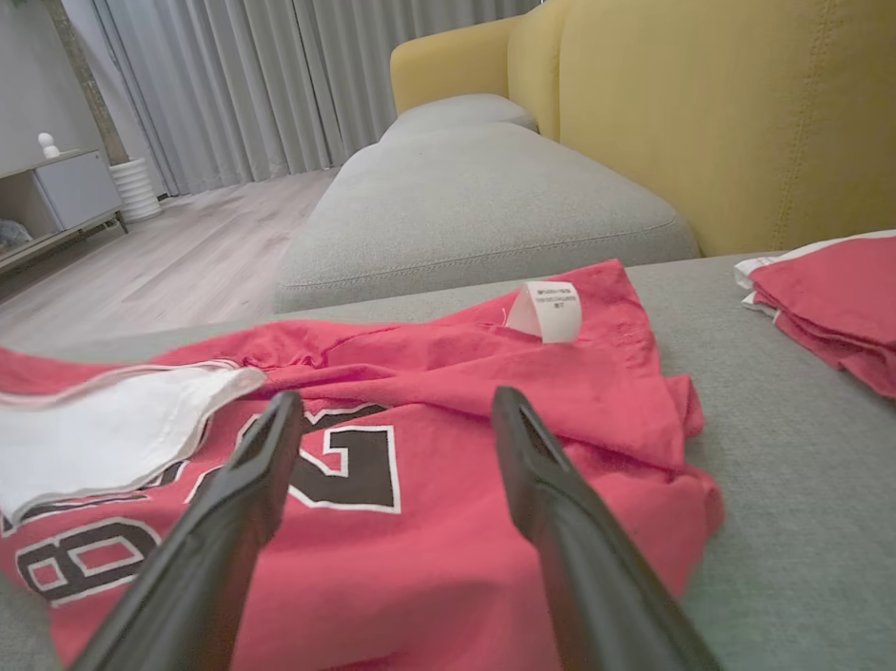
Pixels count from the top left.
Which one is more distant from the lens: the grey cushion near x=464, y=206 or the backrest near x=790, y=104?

the grey cushion

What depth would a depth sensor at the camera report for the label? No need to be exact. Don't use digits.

nine inches

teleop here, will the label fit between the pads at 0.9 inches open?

no

